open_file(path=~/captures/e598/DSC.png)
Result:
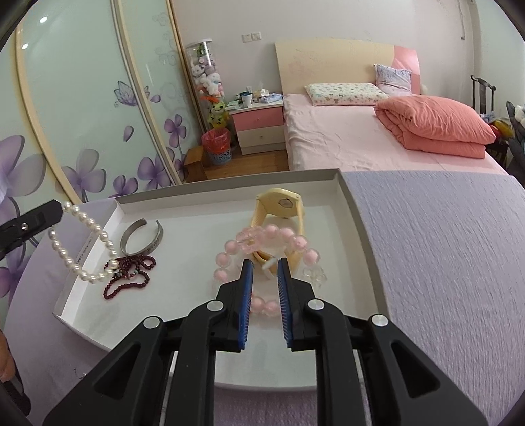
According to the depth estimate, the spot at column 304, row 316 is 2.9 inches from the camera.
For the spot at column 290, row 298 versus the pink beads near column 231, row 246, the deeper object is the pink beads near column 231, row 246.
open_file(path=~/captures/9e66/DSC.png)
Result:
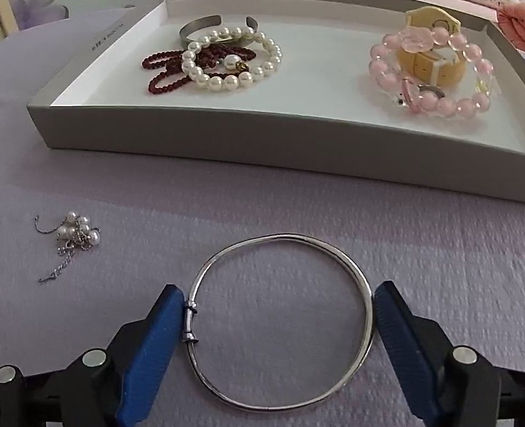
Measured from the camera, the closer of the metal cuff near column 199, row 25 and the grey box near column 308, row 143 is the grey box.
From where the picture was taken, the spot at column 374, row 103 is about 7.5 inches away.
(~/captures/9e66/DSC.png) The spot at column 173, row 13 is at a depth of 11.4 inches.
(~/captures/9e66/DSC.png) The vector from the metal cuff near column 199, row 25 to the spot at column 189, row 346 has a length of 10.5 inches.
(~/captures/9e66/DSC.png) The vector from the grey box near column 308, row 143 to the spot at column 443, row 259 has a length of 3.1 inches.
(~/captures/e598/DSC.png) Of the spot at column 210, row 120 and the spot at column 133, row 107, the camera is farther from the spot at column 210, row 120.
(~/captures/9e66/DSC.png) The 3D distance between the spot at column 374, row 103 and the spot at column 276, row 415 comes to 7.0 inches.
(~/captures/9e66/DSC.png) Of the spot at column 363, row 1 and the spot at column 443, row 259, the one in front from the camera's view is the spot at column 443, row 259.
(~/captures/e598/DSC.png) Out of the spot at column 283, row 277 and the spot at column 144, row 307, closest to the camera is the spot at column 283, row 277.
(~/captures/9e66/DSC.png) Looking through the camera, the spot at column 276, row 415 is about 3.9 inches away.
